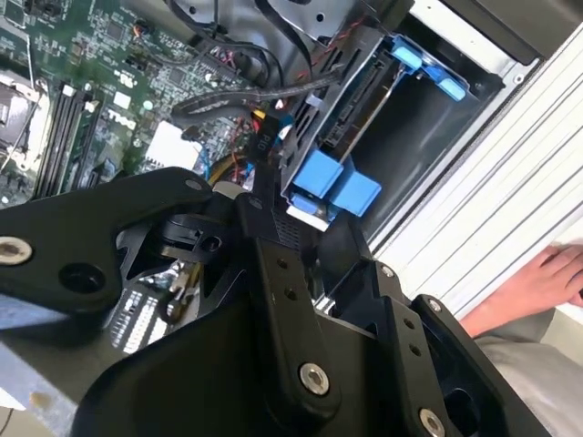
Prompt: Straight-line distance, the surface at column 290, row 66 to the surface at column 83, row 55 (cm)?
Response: 18.4 centimeters.

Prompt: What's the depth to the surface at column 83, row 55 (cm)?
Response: 31.6 centimeters.

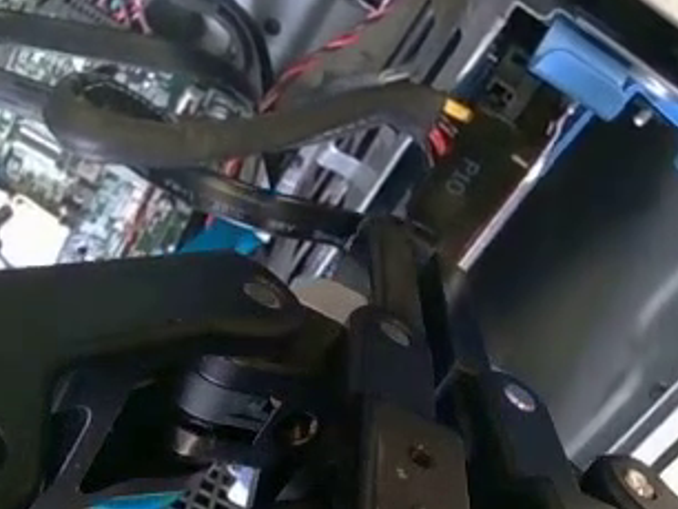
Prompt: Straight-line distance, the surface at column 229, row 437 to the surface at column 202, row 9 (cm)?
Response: 20.0 centimeters.

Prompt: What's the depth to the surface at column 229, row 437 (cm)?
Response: 11.0 centimeters.

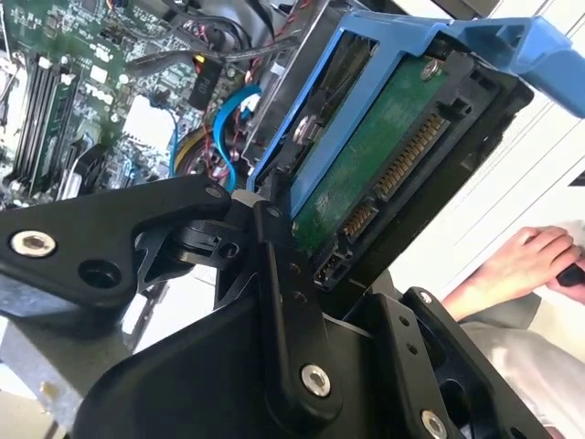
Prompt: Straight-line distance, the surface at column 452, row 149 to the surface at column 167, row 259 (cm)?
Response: 8.1 centimeters.

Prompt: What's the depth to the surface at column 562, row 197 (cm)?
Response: 50.7 centimeters.

